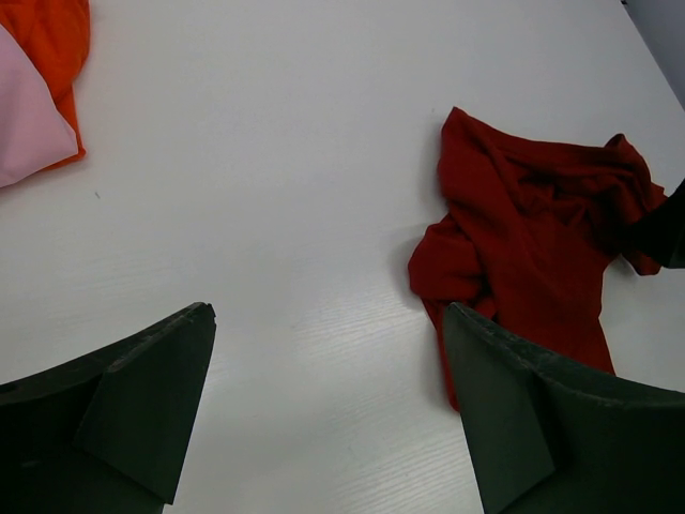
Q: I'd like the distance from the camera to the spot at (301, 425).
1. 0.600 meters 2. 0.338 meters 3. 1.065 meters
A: 2
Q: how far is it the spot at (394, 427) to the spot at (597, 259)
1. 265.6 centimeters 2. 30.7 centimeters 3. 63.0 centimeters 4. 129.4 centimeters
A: 2
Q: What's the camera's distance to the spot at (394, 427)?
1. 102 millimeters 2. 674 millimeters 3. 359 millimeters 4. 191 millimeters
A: 3
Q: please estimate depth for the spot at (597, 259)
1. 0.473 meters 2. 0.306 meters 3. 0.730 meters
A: 1
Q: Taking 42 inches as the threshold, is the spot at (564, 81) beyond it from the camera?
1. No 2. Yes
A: 1
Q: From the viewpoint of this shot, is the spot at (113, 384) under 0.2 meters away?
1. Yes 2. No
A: 1
